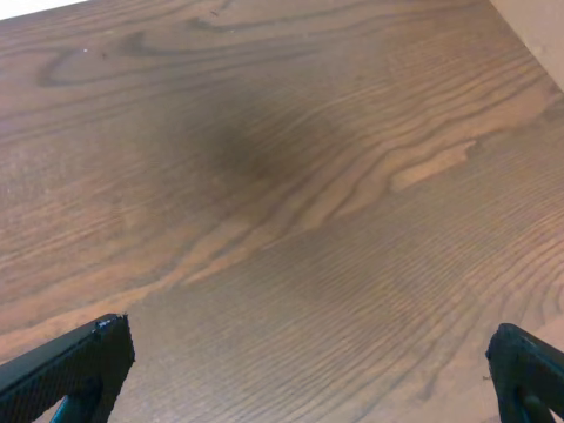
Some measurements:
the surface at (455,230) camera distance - 38 cm
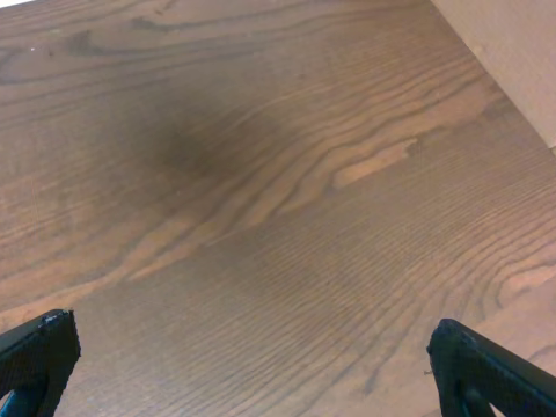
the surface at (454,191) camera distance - 43 cm
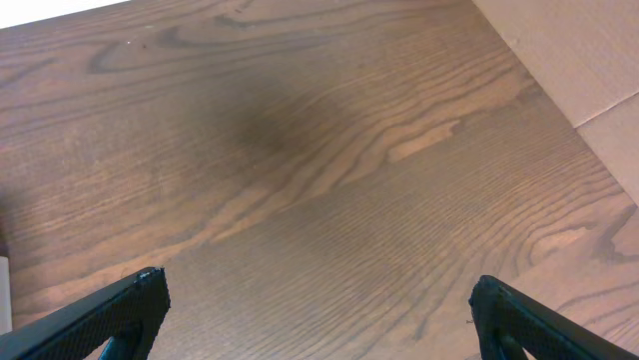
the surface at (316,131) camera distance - 40 cm
